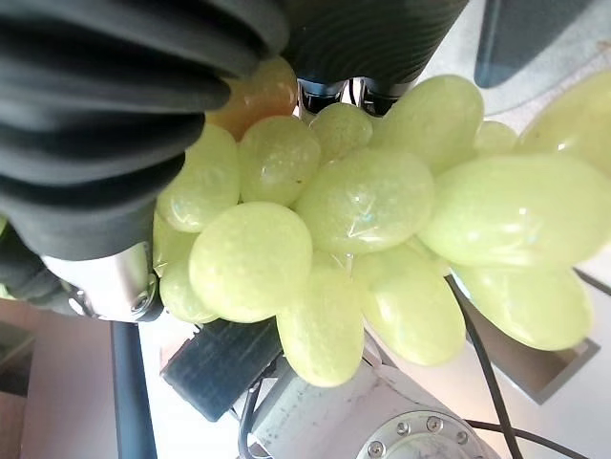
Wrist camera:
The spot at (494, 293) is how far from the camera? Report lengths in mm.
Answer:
It's 79 millimeters away.
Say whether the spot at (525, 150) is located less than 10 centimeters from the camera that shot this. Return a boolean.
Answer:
True
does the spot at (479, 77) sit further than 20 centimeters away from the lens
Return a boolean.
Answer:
True
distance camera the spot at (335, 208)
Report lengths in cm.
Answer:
Its depth is about 7.5 centimeters.
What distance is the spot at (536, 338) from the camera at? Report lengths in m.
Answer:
I'd estimate 0.079 meters.
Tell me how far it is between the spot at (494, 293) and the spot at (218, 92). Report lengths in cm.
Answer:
8.1 centimeters or so.
